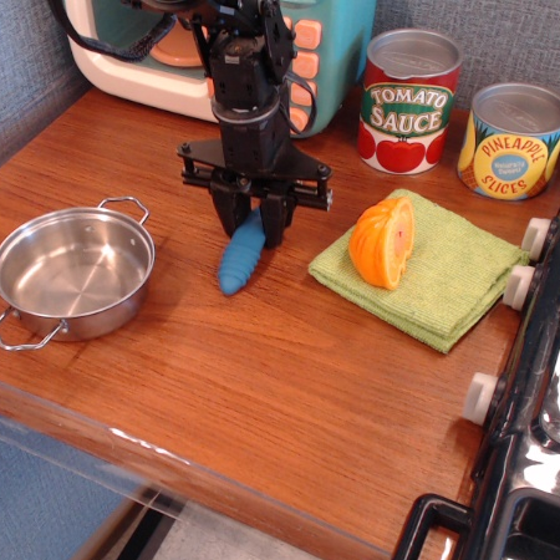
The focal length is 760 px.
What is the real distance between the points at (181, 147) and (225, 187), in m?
0.04
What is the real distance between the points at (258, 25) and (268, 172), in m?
0.11
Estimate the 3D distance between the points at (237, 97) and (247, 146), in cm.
3.3
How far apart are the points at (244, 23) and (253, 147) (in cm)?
10.1
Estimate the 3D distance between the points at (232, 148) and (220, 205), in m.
0.05
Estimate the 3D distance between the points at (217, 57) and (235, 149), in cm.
6.2
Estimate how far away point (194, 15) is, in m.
0.35
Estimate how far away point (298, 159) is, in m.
0.47
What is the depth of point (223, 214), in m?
0.49
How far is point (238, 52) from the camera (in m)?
0.41
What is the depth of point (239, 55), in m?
0.40
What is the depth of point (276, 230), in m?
0.49
